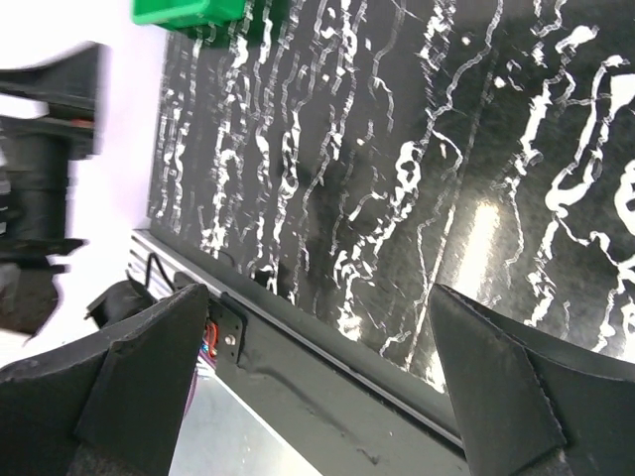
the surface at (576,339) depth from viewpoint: 26.4 centimetres.
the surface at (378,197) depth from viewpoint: 37.5 centimetres.
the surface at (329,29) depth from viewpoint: 41.5 centimetres.
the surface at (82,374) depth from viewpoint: 7.2 centimetres.
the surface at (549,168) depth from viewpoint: 27.5 centimetres.
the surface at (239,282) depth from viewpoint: 54.1 centimetres.
